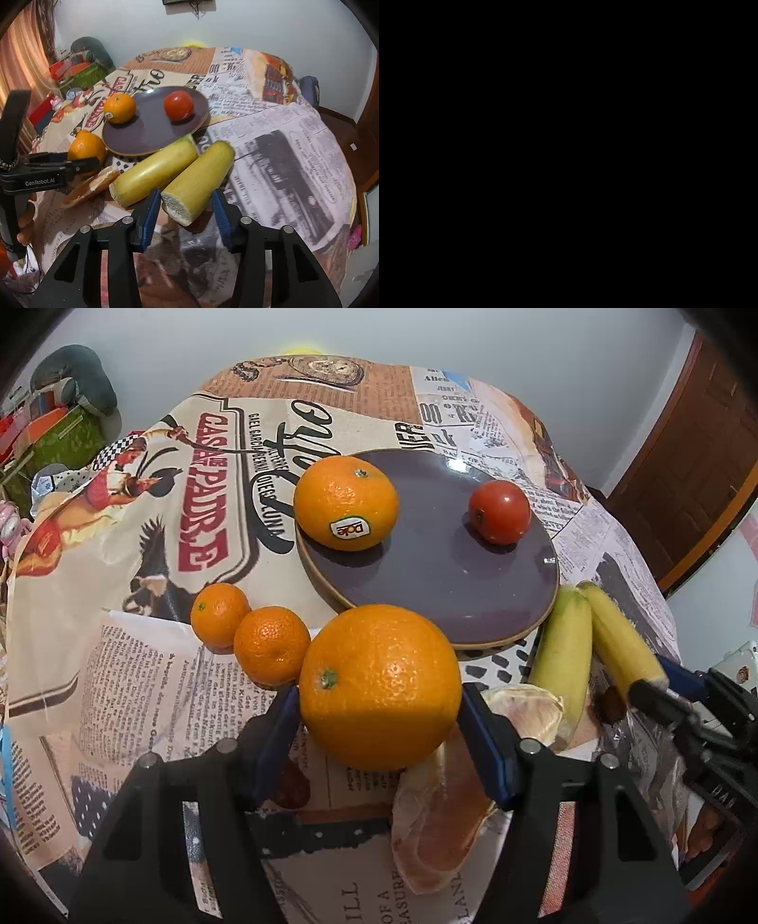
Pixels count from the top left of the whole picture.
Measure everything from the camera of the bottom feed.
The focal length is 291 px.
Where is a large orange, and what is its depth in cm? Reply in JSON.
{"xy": [379, 687], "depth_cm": 8.9}
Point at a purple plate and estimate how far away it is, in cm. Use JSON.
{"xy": [440, 587], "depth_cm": 17.9}
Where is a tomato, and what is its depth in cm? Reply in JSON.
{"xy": [498, 512], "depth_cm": 18.2}
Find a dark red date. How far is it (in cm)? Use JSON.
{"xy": [289, 787], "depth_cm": 9.9}
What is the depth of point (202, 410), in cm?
23.8
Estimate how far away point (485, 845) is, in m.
0.100
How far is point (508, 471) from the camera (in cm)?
32.3
